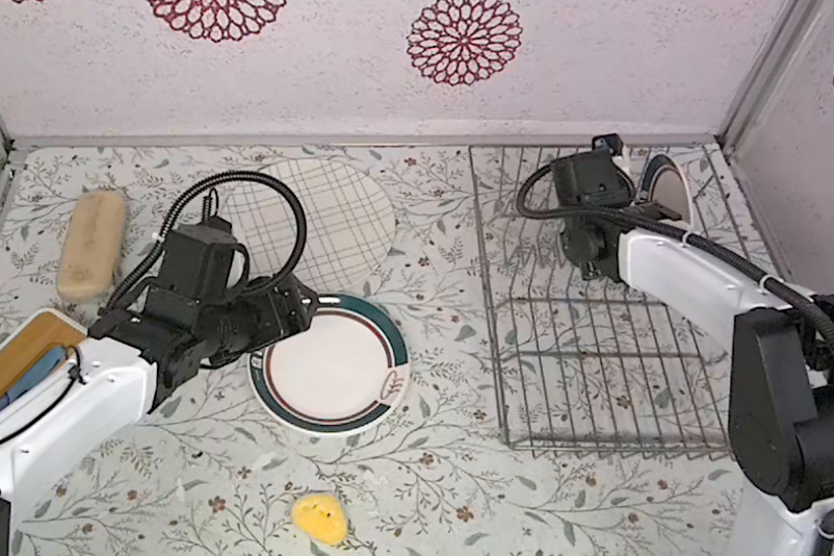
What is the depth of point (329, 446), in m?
0.92
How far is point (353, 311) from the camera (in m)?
1.01
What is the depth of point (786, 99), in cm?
116.7
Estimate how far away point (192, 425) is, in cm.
94.0
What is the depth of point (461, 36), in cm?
114.3
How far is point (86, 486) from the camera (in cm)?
89.0
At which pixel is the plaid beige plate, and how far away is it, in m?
(349, 226), 1.123 m
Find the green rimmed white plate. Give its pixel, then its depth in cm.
(321, 405), 93.6 cm
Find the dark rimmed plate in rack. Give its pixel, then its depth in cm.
(662, 174), 104.8 cm
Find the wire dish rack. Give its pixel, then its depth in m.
(582, 363), 0.978 m
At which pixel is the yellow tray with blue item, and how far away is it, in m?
(45, 333), 0.951 m
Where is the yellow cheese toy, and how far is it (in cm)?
(321, 514), 84.4 cm
